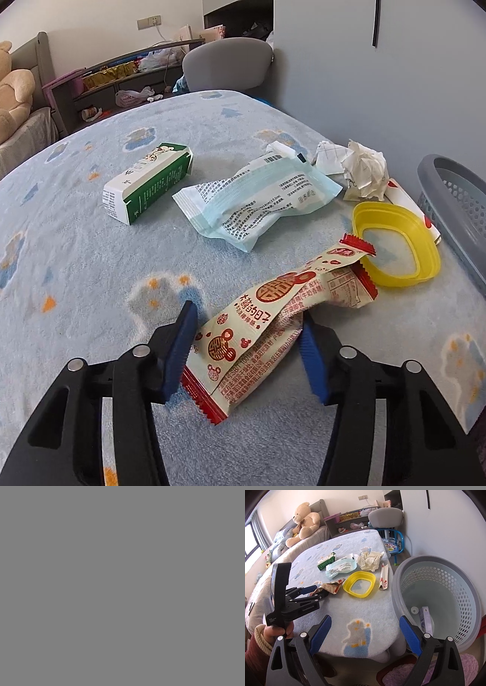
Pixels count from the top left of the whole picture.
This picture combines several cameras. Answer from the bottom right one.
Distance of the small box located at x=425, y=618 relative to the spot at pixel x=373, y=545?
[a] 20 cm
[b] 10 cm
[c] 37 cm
[c] 37 cm
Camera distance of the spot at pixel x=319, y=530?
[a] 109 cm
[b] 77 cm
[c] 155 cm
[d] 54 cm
[a] 109 cm
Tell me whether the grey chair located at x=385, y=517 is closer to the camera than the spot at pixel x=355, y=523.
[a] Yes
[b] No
[a] Yes
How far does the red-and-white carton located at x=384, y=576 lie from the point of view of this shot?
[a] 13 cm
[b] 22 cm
[b] 22 cm
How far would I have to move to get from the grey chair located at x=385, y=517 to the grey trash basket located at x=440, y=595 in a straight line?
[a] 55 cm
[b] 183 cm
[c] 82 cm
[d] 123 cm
[c] 82 cm
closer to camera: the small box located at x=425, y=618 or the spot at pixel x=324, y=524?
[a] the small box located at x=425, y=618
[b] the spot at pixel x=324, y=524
[a] the small box located at x=425, y=618
